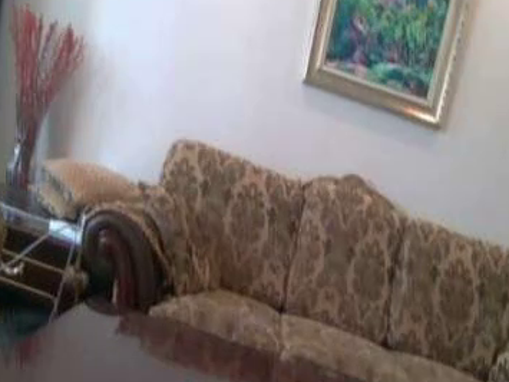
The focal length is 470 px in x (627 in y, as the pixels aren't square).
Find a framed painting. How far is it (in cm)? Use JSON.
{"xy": [395, 3], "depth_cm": 260.0}
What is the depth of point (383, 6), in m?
2.605
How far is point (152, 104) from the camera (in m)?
2.745
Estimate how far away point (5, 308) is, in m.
2.074
